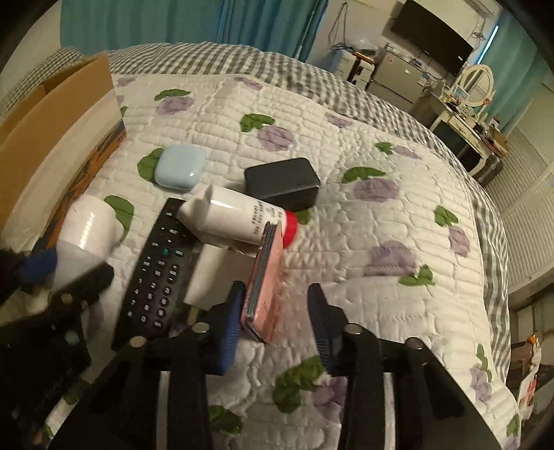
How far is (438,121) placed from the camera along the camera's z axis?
1150 millimetres

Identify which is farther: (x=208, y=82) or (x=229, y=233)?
(x=208, y=82)

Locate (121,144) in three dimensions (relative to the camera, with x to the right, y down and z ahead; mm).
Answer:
(-182, -104, 186)

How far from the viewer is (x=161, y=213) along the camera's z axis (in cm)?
17.4

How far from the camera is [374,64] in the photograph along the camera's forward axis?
1.064 m

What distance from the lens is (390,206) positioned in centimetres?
18.4

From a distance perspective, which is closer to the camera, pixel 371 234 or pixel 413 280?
pixel 413 280

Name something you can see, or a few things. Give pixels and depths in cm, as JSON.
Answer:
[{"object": "tilted pink case", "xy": [265, 276], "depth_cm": 11.2}, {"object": "remote", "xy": [155, 267], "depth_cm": 14.8}]

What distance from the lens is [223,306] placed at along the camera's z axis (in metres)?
0.093

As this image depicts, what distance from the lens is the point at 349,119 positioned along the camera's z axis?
0.937 feet

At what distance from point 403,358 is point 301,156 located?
0.229 m

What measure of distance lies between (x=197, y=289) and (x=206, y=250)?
0.100ft

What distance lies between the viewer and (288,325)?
14.5cm

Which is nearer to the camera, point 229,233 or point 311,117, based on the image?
point 229,233

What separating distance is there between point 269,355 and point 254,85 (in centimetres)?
31.0

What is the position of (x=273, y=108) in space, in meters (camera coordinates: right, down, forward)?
(-0.005, -0.162, 0.247)

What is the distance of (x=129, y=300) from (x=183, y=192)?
0.377ft

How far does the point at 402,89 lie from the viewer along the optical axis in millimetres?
1140
